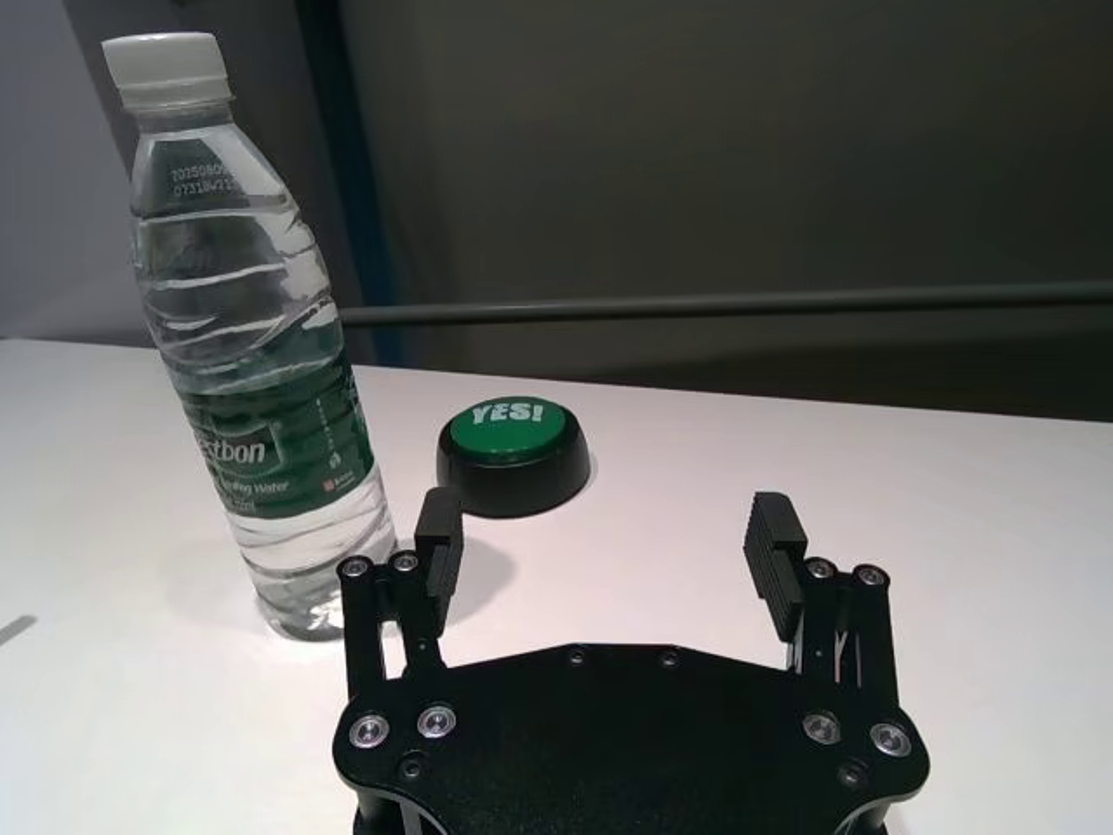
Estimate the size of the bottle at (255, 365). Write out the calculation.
Physical span ~ 22.1 cm
Opposite edges: (162, 36), (333, 635)
Apparent span = sqrt((333 - 162)**2 + (635 - 36)**2) = 623 px
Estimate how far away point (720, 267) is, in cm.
90.6
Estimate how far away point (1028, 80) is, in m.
0.74
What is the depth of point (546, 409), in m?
0.38
